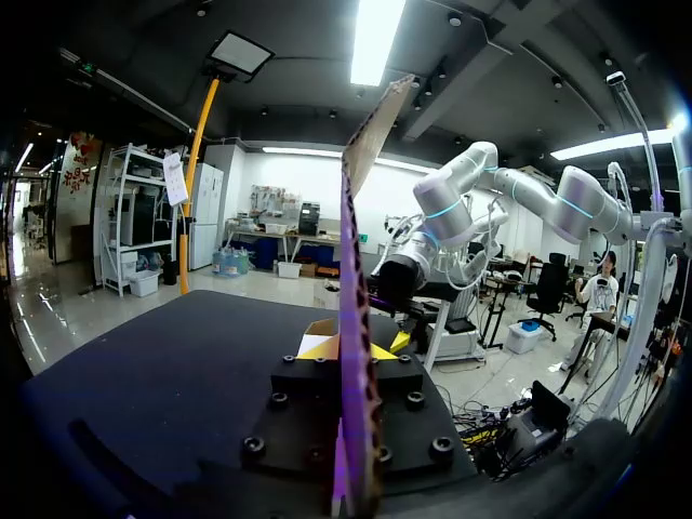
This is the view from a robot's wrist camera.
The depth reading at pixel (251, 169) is 15 feet.
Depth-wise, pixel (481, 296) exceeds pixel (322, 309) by 10 feet.
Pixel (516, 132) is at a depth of 10 feet.
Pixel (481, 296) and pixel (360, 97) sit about 14 feet from each other.
